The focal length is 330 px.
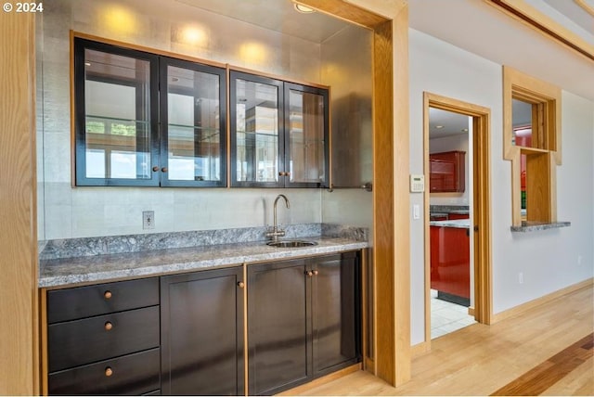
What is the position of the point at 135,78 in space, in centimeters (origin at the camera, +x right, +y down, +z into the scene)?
(-102, -76, 207)

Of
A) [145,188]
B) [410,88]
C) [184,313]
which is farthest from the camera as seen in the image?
[410,88]

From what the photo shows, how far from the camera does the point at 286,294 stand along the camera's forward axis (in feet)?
7.03

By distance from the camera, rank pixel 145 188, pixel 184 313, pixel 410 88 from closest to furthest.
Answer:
1. pixel 184 313
2. pixel 145 188
3. pixel 410 88

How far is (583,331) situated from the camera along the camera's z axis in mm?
3072

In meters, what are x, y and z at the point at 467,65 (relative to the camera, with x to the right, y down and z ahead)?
(1.62, -1.26, 3.12)

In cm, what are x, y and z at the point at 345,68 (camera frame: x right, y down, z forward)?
(40, -107, 269)

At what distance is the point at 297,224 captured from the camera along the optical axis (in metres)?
2.89

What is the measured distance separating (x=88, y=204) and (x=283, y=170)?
135 centimetres

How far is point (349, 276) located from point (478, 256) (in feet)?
5.62

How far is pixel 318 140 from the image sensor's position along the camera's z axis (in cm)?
282

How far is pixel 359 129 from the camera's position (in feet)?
8.38

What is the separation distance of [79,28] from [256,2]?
45.9 inches

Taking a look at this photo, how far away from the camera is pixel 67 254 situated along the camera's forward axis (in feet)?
6.45

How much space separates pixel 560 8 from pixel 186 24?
2.99 metres

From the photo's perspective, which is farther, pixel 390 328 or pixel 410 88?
pixel 410 88

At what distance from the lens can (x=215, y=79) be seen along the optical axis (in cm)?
232

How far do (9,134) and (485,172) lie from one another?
357 cm

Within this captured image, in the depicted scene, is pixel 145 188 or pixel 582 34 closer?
pixel 145 188

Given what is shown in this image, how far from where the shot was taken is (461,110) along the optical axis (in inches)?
122

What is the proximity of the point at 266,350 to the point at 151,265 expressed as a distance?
897 mm

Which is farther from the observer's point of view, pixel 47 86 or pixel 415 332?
pixel 415 332

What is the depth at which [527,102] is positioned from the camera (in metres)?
4.13
